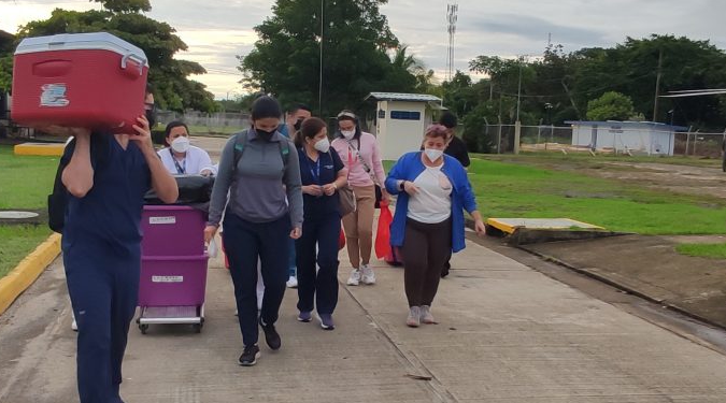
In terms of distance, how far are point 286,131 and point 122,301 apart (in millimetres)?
3774

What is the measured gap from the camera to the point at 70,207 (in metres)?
3.93

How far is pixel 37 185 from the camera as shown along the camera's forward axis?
15518 millimetres

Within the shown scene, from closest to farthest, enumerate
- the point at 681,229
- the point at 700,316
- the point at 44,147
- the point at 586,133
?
the point at 700,316
the point at 681,229
the point at 44,147
the point at 586,133

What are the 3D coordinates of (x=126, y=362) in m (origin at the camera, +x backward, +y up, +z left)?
(-5.52, -1.13, 1.66)

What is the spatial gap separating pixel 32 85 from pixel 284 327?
3449 millimetres

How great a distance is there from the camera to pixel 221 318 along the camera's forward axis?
681 centimetres

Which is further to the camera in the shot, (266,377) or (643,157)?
(643,157)

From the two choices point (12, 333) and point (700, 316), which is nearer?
point (12, 333)

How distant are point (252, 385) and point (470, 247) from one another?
21.2 ft

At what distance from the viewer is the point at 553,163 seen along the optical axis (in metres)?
37.4

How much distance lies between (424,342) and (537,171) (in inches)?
952

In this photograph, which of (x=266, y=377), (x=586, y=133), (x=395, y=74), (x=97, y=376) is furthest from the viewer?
(x=586, y=133)

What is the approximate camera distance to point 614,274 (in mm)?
9455

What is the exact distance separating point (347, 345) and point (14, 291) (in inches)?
132

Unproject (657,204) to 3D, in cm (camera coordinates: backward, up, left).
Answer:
(-1720, -7, -654)

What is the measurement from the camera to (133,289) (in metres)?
4.11

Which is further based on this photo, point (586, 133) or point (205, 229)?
point (586, 133)

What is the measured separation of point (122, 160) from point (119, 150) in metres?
0.05

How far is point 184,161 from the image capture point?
22.3ft

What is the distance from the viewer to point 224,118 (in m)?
65.2

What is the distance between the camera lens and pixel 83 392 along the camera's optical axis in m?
3.91

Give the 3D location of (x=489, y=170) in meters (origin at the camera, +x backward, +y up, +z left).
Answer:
(-28.75, 1.15, -4.69)
